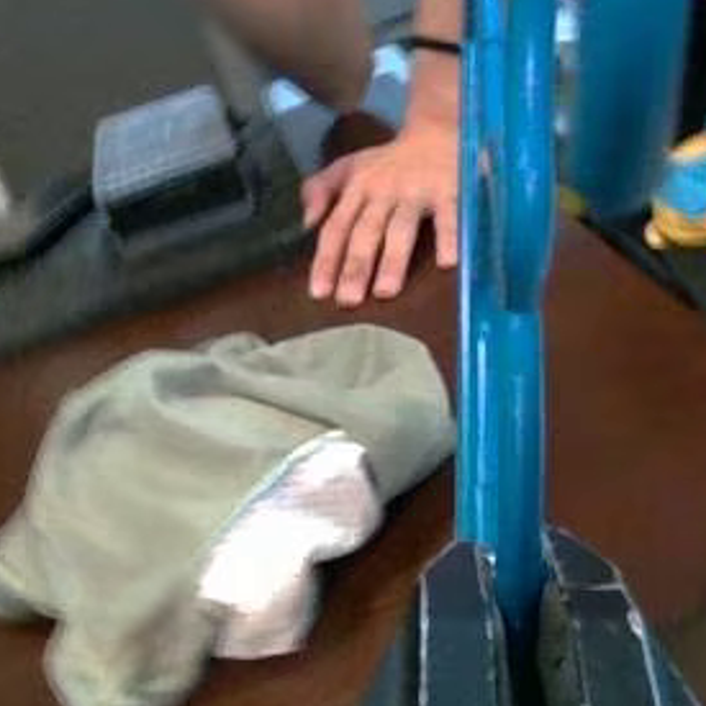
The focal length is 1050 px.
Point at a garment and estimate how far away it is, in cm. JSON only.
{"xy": [206, 473], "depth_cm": 34.1}
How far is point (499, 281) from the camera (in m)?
0.100
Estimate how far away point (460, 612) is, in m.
0.088
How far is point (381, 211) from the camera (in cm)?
55.3
